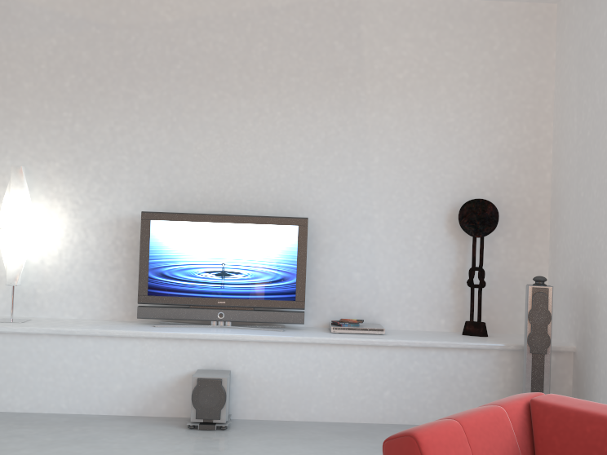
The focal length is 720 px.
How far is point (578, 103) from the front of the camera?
18.5 feet

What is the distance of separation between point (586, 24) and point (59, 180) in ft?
14.5

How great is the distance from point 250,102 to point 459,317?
2.56 metres

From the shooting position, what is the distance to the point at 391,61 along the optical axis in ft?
20.3

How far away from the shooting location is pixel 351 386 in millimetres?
5531

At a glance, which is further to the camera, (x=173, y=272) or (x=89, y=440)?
(x=173, y=272)

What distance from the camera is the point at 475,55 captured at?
244 inches

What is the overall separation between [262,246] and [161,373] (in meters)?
1.27

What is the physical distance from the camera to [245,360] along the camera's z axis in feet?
18.1

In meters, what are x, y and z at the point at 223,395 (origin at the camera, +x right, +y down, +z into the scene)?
(-0.57, 1.20, 5.17)

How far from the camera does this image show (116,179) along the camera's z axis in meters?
6.13

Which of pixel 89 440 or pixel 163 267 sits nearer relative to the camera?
pixel 89 440

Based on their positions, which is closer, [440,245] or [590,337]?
[590,337]

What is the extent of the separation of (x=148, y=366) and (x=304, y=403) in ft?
4.00

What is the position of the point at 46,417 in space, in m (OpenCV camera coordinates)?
(-1.90, 1.41, 5.36)

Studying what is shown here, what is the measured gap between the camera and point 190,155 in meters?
6.15

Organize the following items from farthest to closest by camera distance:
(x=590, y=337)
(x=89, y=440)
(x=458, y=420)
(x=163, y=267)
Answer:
1. (x=163, y=267)
2. (x=590, y=337)
3. (x=89, y=440)
4. (x=458, y=420)

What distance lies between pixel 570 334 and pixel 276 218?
249 centimetres

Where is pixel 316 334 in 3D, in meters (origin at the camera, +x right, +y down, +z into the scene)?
(0.11, 0.84, 5.64)

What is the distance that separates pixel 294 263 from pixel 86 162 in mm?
1959

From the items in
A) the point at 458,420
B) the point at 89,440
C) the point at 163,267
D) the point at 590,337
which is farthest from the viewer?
the point at 163,267

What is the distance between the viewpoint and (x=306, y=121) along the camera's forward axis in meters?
6.16

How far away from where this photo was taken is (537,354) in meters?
5.23
